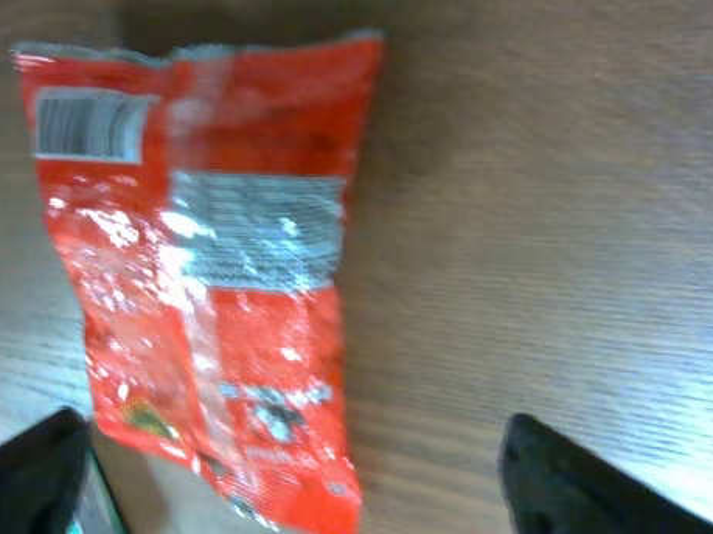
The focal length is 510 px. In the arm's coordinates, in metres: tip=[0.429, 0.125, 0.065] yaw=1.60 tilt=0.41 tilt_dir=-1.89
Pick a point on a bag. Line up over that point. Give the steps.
Bag: pixel (194, 143)
Where the gripper would land: (379, 302)
Error right in the image ≈ -0.042 m
Error up in the image ≈ 0.050 m
Image right, in the arm's axes = (cos(yaw), sin(yaw)) = (cos(1.60), sin(1.60)) = (-0.029, 1.000)
Image up, in the arm's axes = (-sin(yaw), cos(yaw)) = (-1.000, -0.029)
Move = error right × image right + error up × image up = -0.042 × (-0.029, 1.000) + 0.050 × (-1.000, -0.029) = (-0.049, -0.043) m
New position = tip + move = (0.429, 0.125) + (-0.049, -0.043) = (0.380, 0.082) m
Length of the move = √((-0.049)² + (-0.043)²) = 0.065 m
Lined up to begin with (within 0.02 m)? 0.065 ≥ 0.02, so no
